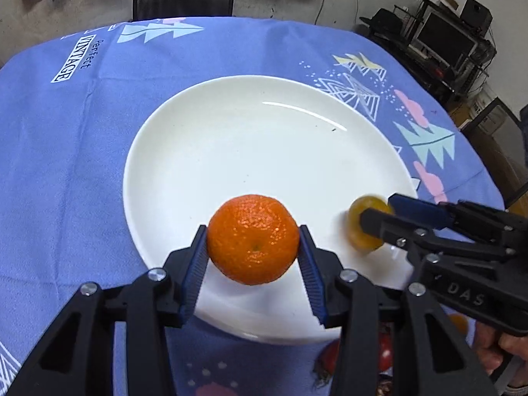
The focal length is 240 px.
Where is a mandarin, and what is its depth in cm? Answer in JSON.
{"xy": [253, 235], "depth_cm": 9.2}
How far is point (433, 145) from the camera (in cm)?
30.2
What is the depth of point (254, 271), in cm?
9.0
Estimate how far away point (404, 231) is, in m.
0.111
